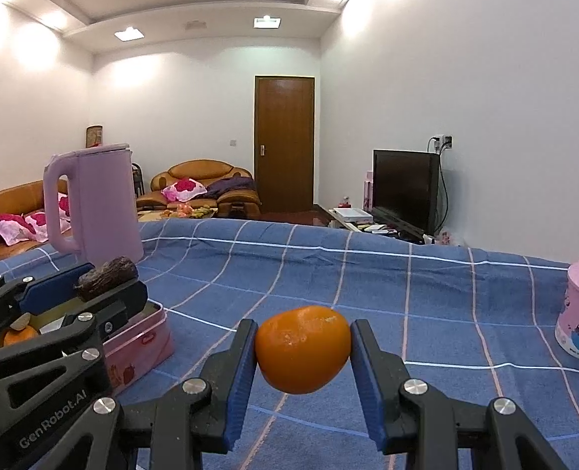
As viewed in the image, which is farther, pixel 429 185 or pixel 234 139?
pixel 234 139

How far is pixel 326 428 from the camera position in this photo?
0.604ft

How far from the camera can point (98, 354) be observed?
8.7 centimetres

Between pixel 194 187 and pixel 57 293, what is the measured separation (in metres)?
3.57

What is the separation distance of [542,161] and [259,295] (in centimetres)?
115.8

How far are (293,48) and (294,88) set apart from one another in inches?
25.77

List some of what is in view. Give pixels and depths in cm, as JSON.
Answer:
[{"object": "dark fruit", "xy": [106, 277], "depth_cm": 14.0}, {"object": "box", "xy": [137, 347], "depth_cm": 22.8}, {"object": "orange", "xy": [303, 350], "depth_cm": 10.0}]

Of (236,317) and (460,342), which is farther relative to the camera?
(236,317)

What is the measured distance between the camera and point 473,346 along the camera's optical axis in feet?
0.86

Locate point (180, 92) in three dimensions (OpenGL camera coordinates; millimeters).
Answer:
(-1579, 2069, -3912)

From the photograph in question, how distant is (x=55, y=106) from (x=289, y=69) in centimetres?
333.3

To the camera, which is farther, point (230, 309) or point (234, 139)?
point (234, 139)

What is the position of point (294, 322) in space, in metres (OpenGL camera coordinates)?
(0.002, -0.031, -0.108)

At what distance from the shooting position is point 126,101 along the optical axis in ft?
12.42

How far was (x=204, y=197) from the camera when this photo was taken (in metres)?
3.48

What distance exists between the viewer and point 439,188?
1562 mm

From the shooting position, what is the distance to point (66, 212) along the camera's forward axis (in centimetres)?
246.8

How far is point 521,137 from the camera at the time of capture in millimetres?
947
